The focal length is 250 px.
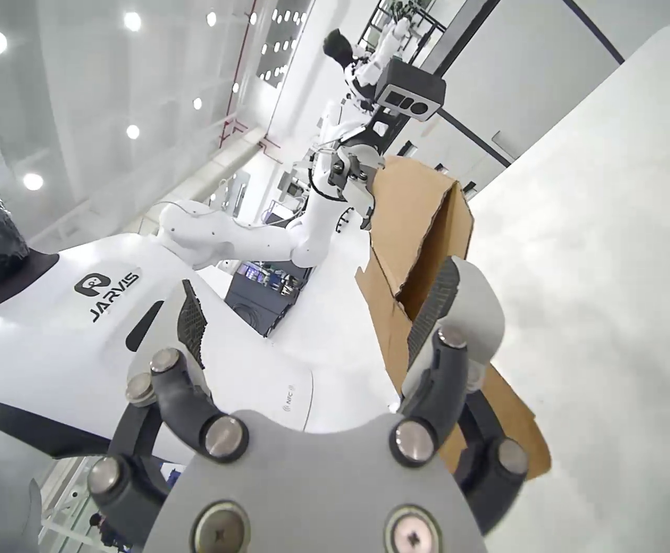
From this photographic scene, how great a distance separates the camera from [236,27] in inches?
179.33

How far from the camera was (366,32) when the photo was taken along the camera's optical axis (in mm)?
4519

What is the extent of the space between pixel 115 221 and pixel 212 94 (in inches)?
120.64

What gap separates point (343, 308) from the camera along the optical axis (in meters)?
2.726

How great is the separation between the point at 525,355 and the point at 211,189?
602.9 centimetres

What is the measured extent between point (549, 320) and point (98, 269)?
597 mm

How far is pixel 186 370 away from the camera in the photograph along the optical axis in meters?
0.075

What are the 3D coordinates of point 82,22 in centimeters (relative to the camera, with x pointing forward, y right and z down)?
(236.0, -263.6, -267.3)

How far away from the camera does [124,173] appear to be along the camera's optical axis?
3858mm

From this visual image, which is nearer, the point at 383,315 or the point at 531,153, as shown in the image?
the point at 383,315

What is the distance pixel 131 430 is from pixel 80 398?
277mm

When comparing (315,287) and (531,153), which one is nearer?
(531,153)

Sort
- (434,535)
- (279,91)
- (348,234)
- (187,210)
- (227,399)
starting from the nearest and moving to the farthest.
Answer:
1. (434,535)
2. (227,399)
3. (187,210)
4. (348,234)
5. (279,91)

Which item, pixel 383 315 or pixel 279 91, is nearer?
pixel 383 315

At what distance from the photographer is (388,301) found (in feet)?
0.618

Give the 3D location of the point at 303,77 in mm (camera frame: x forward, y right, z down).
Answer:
(5244, -466, -4091)

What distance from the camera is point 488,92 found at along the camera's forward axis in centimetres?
64.2

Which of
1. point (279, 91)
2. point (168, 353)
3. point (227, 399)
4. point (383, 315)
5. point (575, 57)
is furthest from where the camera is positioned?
point (279, 91)

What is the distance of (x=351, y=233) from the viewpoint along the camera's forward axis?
3821 mm

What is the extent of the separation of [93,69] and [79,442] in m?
4.364

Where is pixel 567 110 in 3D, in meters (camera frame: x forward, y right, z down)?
(0.610, 0.652, -0.425)

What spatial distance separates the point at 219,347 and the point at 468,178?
2.887 ft

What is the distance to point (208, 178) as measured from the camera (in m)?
5.346
